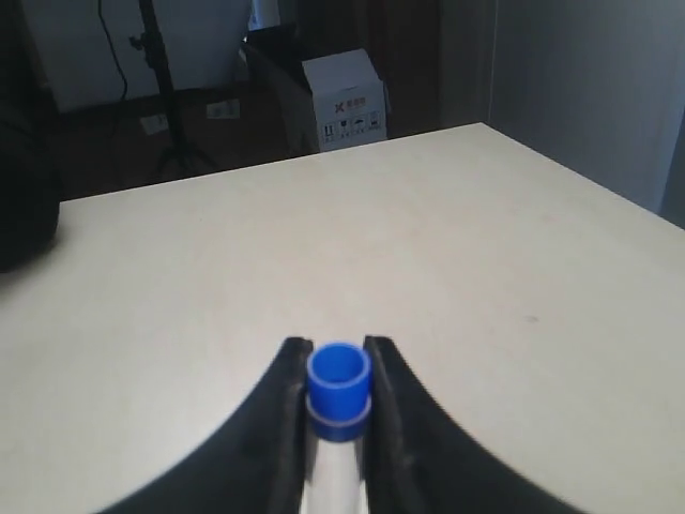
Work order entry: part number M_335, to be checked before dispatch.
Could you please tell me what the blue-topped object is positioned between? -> Between the two dark gripper fingers
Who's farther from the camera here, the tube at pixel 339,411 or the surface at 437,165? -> surface at 437,165
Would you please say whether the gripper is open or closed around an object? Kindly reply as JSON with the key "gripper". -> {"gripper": "closed around an object"}
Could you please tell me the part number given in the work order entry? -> The part number given is M_335.
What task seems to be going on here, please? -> Gripping a blue-capped tube
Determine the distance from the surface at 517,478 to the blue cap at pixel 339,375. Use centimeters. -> 4.2
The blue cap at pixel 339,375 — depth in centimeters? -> 10.3
